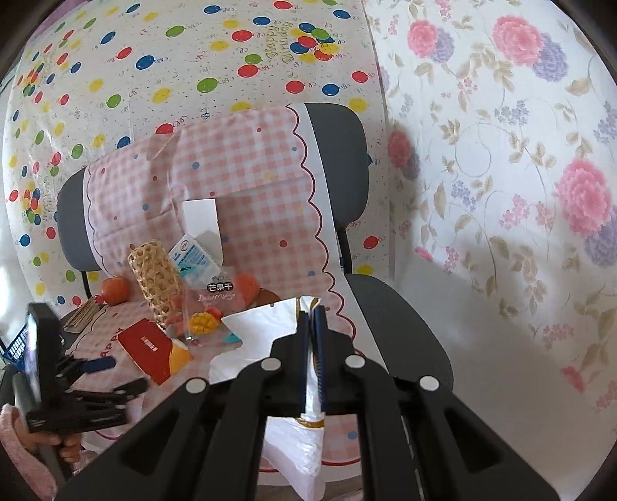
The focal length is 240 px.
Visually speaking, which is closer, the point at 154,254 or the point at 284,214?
the point at 154,254

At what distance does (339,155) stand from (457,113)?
27.2 cm

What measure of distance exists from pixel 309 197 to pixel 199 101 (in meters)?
0.38

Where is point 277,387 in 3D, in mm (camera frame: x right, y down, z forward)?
(-10, 41, 69)

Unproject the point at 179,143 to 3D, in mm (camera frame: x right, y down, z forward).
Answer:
(-261, -237, 390)

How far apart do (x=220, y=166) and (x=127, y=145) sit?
255 millimetres

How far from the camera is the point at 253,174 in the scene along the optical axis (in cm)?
41.8

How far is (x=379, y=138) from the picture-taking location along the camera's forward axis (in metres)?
0.60

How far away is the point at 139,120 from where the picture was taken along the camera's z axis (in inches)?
16.01

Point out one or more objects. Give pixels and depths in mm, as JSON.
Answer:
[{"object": "chair seat", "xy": [401, 328], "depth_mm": 299}, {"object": "white plastic bag", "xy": [262, 328], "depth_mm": 153}]

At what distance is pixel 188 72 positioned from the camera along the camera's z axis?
1.304 ft

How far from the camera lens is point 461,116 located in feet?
1.09

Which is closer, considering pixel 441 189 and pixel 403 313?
pixel 403 313

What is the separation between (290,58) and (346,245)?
51.8 centimetres

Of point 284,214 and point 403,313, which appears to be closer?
point 403,313

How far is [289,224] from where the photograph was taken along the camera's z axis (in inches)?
17.85

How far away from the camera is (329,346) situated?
89 millimetres

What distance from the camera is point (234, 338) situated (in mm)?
316
